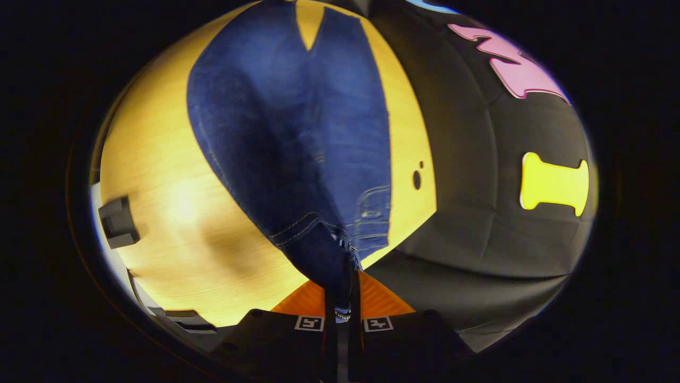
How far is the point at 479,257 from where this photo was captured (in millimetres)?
402

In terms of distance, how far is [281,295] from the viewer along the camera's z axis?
176 millimetres

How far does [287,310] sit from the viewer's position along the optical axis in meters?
0.063

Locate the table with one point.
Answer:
[175, 213]

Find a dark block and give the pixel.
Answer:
(118, 221)

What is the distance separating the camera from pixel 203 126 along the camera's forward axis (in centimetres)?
8.4

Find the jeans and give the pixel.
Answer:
[297, 149]

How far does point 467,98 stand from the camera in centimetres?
29.0

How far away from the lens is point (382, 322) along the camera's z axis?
53 millimetres
